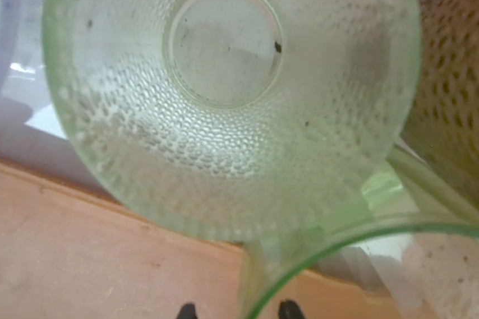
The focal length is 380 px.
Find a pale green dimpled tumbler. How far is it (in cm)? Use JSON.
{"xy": [230, 36], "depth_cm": 14.9}
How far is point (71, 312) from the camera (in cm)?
16.0
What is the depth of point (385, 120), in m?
0.077
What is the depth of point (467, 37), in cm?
8.1
